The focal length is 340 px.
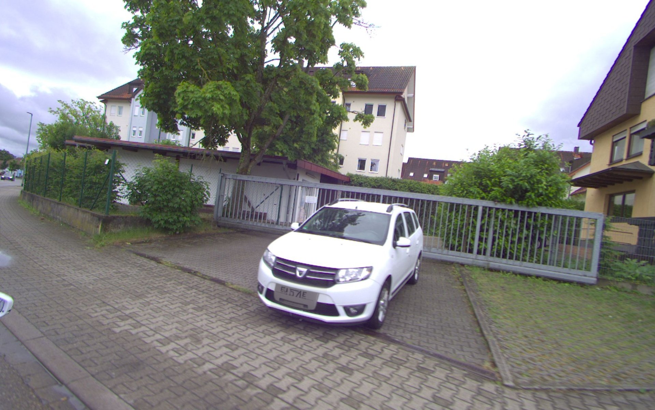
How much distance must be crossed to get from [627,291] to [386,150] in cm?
2787

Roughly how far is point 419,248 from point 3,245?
8474 millimetres

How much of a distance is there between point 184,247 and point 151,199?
4.43 ft

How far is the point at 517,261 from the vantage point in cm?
891

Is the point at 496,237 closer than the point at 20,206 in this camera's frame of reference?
Yes

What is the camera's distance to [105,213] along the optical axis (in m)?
9.46

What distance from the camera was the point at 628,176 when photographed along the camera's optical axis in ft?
42.5

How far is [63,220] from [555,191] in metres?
13.6

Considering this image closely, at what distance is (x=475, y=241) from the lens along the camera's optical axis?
29.3 feet

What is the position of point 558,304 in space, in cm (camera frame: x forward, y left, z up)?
(607, -414, -156)

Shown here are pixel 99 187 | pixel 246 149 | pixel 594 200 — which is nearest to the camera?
pixel 99 187

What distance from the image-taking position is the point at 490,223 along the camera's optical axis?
28.5ft

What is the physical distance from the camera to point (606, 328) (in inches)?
201

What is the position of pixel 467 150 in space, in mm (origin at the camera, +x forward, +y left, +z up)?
(9234, -3795, 1666)

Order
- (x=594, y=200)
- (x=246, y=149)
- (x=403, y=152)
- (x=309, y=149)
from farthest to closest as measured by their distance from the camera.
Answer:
1. (x=403, y=152)
2. (x=594, y=200)
3. (x=309, y=149)
4. (x=246, y=149)

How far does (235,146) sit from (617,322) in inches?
1557

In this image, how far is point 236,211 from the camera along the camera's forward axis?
1169 centimetres

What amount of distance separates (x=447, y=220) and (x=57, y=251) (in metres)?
9.44

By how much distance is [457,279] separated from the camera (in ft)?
24.5

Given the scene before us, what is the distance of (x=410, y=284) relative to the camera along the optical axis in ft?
21.8

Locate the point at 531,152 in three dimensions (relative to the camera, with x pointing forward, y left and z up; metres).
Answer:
(8.21, -4.94, 1.44)

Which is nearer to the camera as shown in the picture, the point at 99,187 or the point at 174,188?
the point at 174,188

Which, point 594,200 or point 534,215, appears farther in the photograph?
point 594,200
